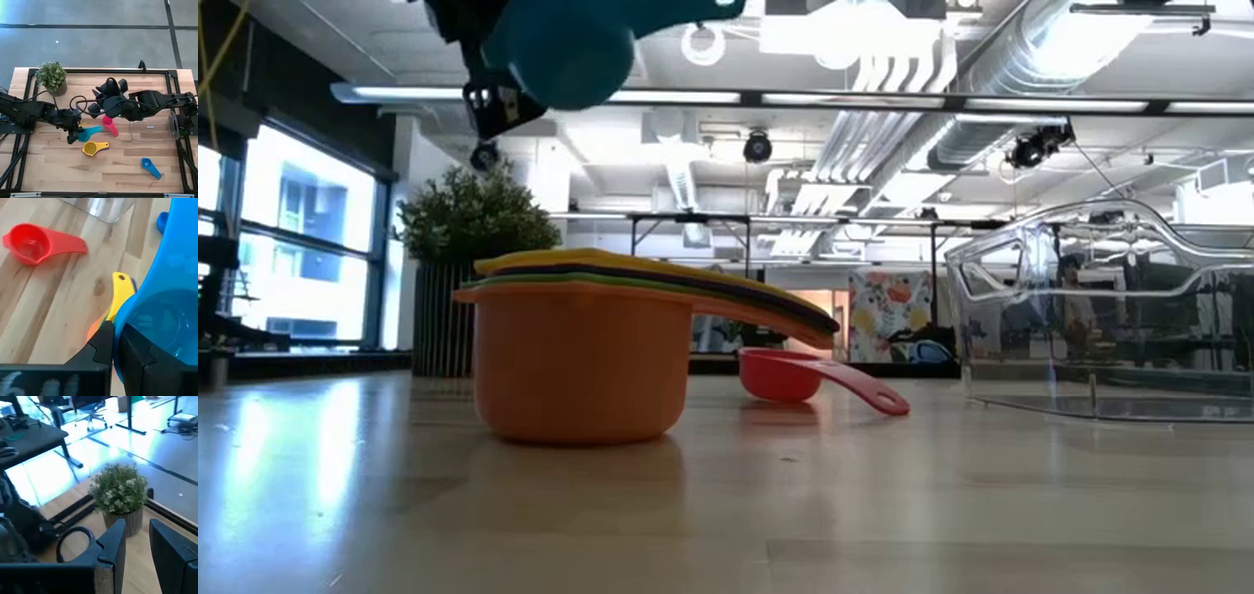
In this image, the depth of the potted plant @ (119, 495) is roughly 46.6 centimeters.
Relative to the jaws, the side-to-side position of the potted plant @ (119, 495) is 1.9 centimeters left.
